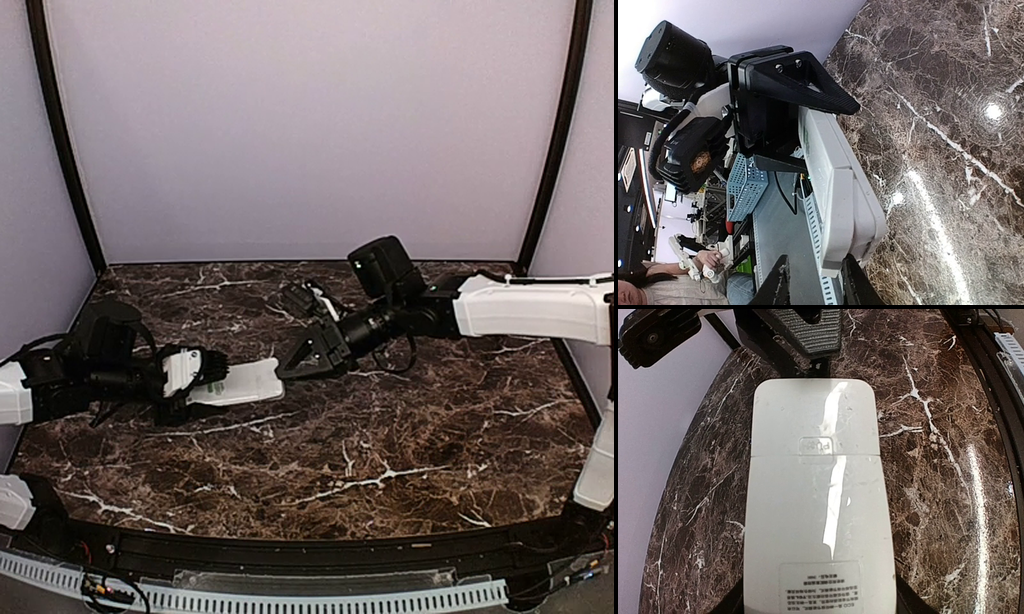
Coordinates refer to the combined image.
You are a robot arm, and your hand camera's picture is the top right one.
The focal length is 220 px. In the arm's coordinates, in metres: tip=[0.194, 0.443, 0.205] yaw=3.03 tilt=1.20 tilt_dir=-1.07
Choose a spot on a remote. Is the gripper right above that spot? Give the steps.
Remote: at (840, 184)
Where the gripper would land: (959, 239)
Offset right in the picture: about 0.016 m (measured parallel to the ground, though from here the point appears left of the landing spot)
Offset up in the picture: about 0.036 m
Picture right, in the arm's axes = (cos(yaw), sin(yaw)) = (cos(3.03), sin(3.03)) = (-0.994, 0.111)
Picture up, in the arm's axes = (-sin(yaw), cos(yaw)) = (-0.111, -0.994)
Move = offset right * picture right + offset up * picture up = 0.016 * (-0.994, 0.111) + 0.036 * (-0.111, -0.994) = (-0.020, -0.034) m
New position = tip + move = (0.194, 0.443) + (-0.020, -0.034) = (0.174, 0.409) m
Length of the move = sqrt((-0.020)^2 + (-0.034)^2) = 0.039 m
Lined up (within 0.02 m)? 0.039 >= 0.02, so no
